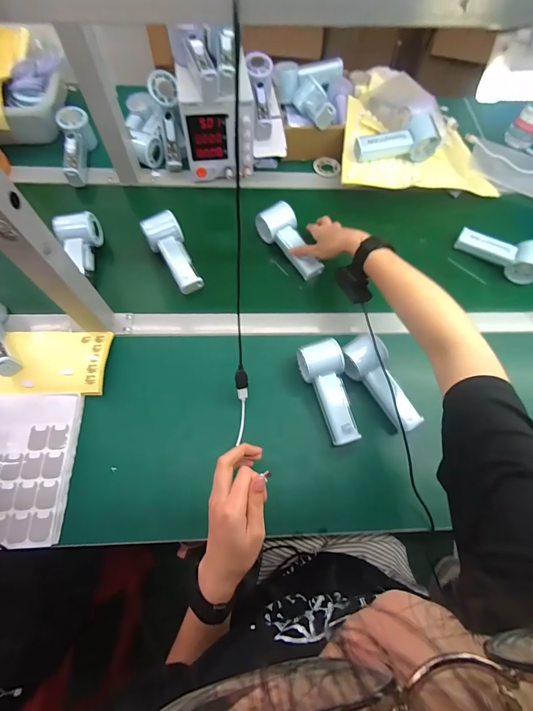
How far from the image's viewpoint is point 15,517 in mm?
402

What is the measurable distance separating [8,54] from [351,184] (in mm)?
741

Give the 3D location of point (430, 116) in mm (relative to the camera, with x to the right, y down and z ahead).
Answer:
(320, -465, 617)

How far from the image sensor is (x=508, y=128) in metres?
0.775

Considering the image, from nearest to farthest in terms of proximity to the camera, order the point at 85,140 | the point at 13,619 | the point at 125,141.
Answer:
1. the point at 13,619
2. the point at 125,141
3. the point at 85,140

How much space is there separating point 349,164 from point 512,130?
501 millimetres

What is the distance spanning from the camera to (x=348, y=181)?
608 millimetres

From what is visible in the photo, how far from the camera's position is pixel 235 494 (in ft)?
1.042

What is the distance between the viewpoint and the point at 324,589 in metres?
0.498

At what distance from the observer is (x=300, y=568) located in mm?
512

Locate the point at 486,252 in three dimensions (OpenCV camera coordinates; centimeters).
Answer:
(42.0, -19.7, 60.3)

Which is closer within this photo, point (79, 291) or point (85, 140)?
point (79, 291)

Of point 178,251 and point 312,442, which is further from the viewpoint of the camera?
point 178,251

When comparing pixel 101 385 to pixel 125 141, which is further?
pixel 125 141

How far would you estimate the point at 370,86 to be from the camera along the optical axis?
28.94 inches

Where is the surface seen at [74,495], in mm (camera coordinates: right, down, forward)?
(-260, 190, 429)

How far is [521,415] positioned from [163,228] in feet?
1.850

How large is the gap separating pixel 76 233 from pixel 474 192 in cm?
77.5

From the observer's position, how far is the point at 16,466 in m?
0.426

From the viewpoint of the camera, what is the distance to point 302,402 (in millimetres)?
493

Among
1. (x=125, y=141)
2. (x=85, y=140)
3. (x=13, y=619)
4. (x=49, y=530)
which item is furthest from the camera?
(x=85, y=140)

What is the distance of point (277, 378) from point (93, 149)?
0.638m

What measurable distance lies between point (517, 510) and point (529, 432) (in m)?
0.067
